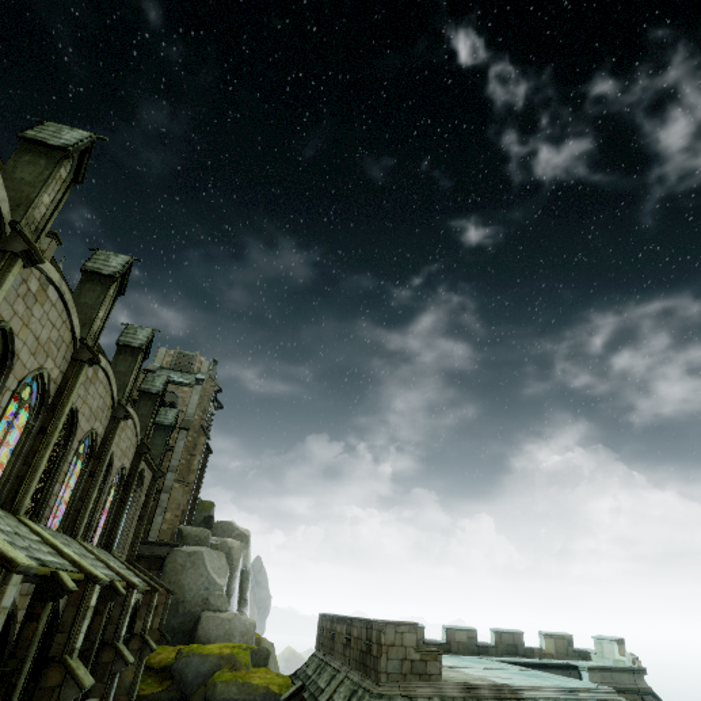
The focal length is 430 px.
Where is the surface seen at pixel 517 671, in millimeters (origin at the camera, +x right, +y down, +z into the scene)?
(7672, 14827, 18378)

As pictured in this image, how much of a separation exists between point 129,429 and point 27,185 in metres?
15.9

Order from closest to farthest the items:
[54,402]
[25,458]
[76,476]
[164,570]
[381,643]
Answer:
[381,643], [25,458], [54,402], [76,476], [164,570]

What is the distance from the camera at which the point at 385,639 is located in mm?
14362

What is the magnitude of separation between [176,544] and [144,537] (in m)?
2.64

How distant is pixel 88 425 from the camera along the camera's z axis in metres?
20.1

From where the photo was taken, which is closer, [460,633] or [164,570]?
[460,633]

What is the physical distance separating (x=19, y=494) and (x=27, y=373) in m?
3.99

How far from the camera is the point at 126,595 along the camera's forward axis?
61.2 feet

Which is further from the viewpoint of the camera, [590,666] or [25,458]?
[590,666]

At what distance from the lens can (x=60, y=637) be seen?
42.7 feet

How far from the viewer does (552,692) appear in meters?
14.4

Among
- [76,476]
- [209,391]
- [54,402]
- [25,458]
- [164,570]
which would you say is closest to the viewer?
[25,458]

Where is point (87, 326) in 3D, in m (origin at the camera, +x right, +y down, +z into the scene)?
(-10.28, -0.84, 18.04)

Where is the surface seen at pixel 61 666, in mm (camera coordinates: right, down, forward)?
(-8392, 9283, 12679)

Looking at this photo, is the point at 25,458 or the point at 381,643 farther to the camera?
the point at 25,458

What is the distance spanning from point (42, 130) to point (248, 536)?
1475 inches

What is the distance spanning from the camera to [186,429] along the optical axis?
123 feet

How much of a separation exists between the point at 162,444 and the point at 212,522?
1465 cm

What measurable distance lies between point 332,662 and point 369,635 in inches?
219

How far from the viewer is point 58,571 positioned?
1160cm

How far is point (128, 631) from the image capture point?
22.6 metres

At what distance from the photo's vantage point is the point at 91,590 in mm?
13851
